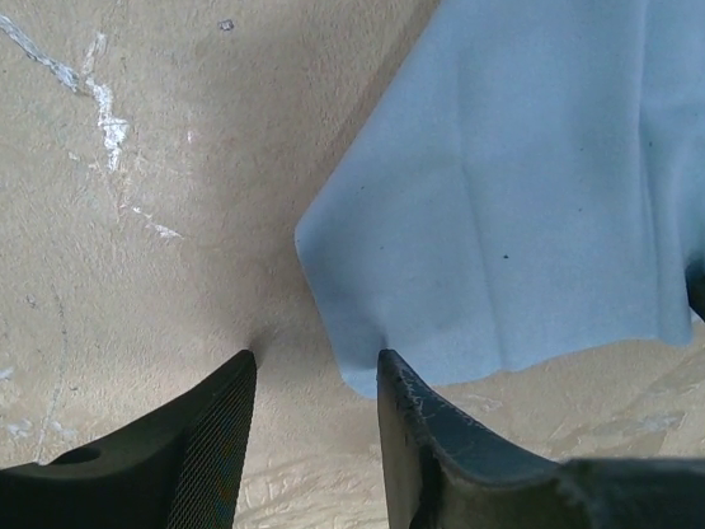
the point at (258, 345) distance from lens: 14.8 centimetres.
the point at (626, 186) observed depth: 13.2 centimetres.
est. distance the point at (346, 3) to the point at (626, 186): 8.6 centimetres.
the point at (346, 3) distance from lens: 10.8 centimetres.
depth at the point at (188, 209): 12.7 centimetres.
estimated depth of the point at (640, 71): 11.9 centimetres.
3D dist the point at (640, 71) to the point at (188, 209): 11.6 centimetres.
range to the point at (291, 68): 11.3 centimetres.
